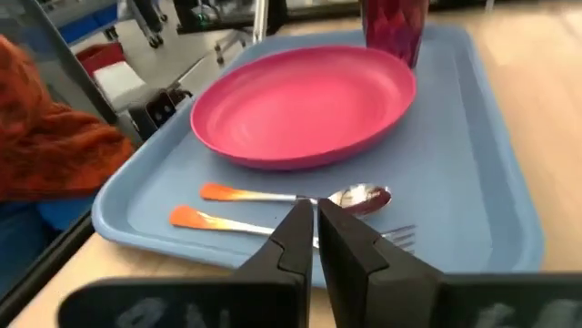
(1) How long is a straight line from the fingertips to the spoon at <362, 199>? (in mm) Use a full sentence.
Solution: The distance from the fingertips to the spoon at <362, 199> is 121mm.
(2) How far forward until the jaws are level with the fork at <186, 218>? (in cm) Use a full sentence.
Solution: The forward distance from the fingertips along the gripper's axis to the fork at <186, 218> is 11.8cm.
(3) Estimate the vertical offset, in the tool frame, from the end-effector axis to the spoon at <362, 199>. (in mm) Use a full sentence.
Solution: The gripper's vertical error to the spoon at <362, 199>, expressed in its own frame, is 47mm down.
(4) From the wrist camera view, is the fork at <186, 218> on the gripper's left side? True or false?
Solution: True.
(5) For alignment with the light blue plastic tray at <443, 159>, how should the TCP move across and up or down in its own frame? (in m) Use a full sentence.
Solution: In the end effector's frame, pointing the fingers straight at the light blue plastic tray at <443, 159> calls for a shift of 0.118m to the right and 0.027m down.
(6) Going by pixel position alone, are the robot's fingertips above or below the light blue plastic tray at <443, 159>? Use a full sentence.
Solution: In the image, the robot's fingertips are below the light blue plastic tray at <443, 159>.
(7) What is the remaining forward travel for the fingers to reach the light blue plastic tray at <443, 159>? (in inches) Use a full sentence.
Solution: Only counting the approach direction, the light blue plastic tray at <443, 159> is forward of the fingertip plane by 5.4in.
